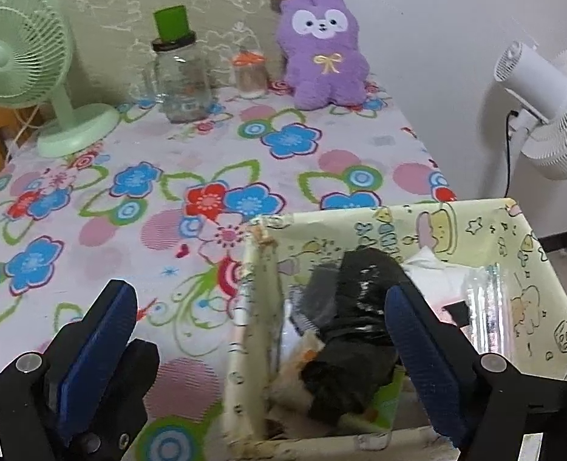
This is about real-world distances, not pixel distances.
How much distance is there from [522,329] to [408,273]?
0.09 meters

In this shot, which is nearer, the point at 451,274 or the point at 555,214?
the point at 451,274

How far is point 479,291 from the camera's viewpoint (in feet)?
0.76

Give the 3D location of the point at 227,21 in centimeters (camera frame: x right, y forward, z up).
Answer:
(-9.8, 59.2, 37.3)

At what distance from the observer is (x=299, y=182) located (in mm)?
432

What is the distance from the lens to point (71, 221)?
0.42 metres

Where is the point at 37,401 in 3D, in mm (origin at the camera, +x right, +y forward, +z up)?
(-53, 63, -40)

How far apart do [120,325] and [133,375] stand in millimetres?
15

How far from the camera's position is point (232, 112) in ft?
1.92

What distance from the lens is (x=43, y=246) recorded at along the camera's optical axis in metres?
0.39

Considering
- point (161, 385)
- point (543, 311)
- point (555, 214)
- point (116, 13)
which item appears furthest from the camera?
point (555, 214)

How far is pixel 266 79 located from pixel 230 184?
0.27 metres

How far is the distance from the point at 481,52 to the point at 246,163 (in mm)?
578

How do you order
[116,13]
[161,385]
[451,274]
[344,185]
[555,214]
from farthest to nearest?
[555,214] → [116,13] → [344,185] → [161,385] → [451,274]

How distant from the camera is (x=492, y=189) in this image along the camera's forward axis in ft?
2.96

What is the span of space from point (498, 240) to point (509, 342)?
0.08m

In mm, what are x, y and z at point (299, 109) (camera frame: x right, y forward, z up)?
(27, 567, 189)

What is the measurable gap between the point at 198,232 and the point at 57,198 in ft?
0.79

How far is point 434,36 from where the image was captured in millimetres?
625

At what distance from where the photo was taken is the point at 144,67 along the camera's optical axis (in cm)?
63.4

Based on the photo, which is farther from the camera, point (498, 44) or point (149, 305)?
point (498, 44)

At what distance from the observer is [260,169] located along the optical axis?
0.46 meters

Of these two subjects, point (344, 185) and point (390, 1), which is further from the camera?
point (390, 1)
